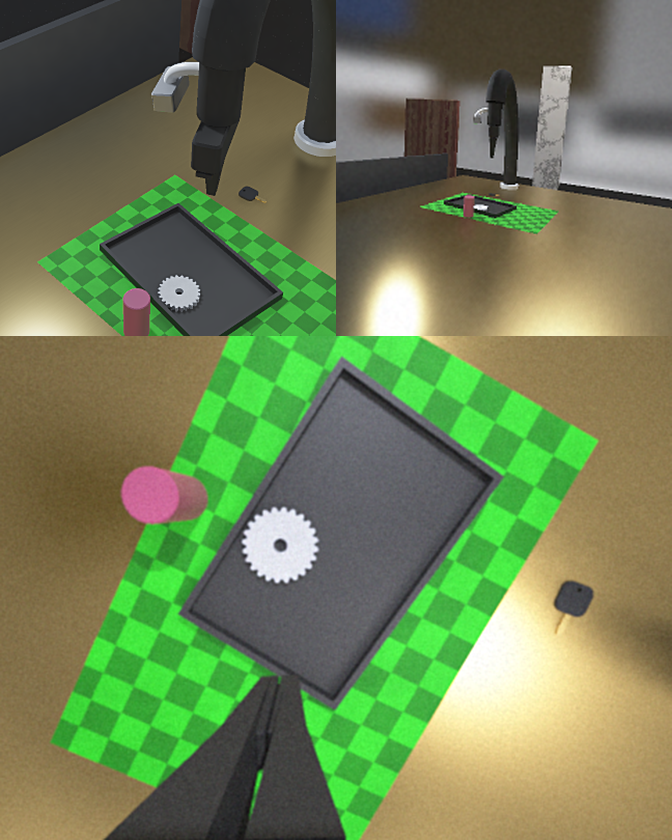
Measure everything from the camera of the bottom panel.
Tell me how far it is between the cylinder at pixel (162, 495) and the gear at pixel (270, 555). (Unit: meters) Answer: That's roughly 0.088 meters.
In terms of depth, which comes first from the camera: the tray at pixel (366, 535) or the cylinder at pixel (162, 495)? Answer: The cylinder is nearer the lens.
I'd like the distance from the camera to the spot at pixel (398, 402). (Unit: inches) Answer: Its depth is about 10.3 inches.
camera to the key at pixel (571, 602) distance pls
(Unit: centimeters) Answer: Estimated at 31.1 centimeters.
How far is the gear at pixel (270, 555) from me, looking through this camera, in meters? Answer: Roughly 0.281 meters from the viewpoint.
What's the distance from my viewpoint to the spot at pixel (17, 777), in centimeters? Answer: Around 32.0 centimeters.
